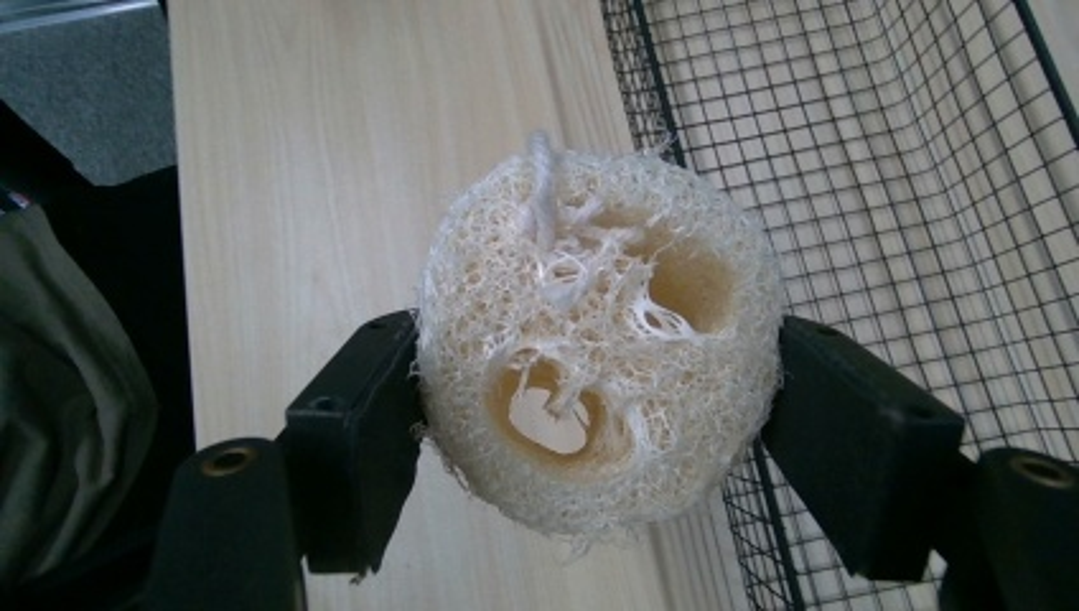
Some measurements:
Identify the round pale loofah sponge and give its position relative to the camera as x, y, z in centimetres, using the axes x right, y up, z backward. (0.7, -0.7, -7.1)
